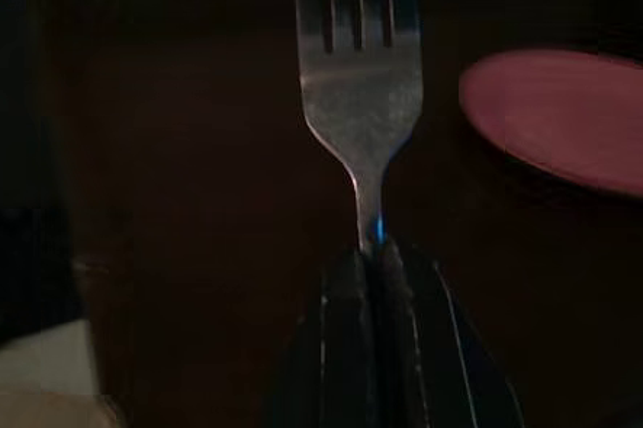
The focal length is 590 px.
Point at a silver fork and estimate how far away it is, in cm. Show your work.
Position in the image: (356, 26)
Endpoints: (300, 51), (418, 44)
Size in the image = √((418 - 300)² + (51 - 44)²) = 118 px
Real size ≈ 2.5 cm
Distance = focal length · real size / size in the image = 590 · 2.5 / 118 = 12.5 cm
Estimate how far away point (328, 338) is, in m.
0.08
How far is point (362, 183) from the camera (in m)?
0.11
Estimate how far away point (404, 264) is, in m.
0.09
